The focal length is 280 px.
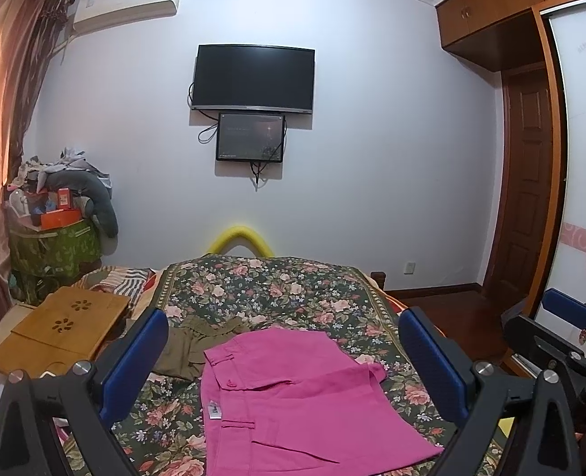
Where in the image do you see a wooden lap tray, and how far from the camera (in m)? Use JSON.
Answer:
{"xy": [62, 327], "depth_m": 0.583}

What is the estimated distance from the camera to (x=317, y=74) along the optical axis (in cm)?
155.6

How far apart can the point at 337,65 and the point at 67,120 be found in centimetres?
195.7

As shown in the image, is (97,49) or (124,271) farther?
(97,49)

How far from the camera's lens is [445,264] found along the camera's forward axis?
208.9 cm

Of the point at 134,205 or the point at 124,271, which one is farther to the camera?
the point at 134,205

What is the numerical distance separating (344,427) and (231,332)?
0.433 meters

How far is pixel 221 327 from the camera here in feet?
2.417

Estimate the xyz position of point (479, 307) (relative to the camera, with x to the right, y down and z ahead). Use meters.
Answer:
(1.587, 0.600, 1.896)

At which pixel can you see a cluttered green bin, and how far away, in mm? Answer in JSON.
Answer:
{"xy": [52, 246], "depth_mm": 1124}

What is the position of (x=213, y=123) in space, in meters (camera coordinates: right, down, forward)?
(-0.488, -0.708, 1.551)

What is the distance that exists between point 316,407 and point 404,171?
5.827 ft

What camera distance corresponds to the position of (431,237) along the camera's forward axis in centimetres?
199.0

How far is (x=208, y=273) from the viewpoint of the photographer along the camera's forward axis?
945 millimetres

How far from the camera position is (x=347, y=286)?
908 millimetres

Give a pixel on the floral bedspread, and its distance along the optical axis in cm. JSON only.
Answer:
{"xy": [273, 291], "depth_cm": 92.9}

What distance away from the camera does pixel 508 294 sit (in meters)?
1.791

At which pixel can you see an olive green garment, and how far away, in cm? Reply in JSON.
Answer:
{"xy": [192, 345], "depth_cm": 64.5}

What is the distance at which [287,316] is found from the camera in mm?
755

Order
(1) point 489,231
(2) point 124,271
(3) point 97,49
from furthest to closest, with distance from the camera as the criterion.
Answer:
1. (1) point 489,231
2. (3) point 97,49
3. (2) point 124,271

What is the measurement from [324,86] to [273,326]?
1.527 meters
